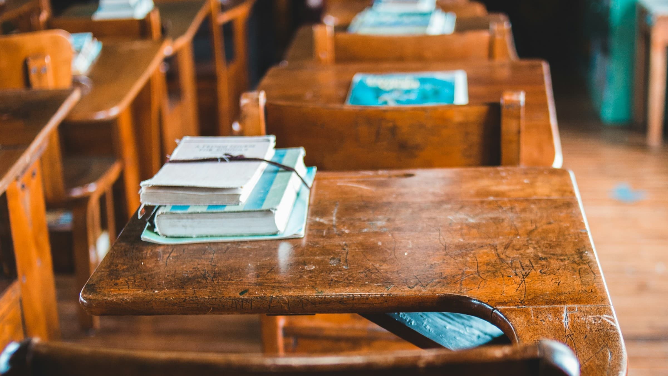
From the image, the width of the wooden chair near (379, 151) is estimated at 0.43 meters.
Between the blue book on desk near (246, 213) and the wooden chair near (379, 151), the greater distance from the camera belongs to the wooden chair.
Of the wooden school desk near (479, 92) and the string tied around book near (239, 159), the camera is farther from the wooden school desk.
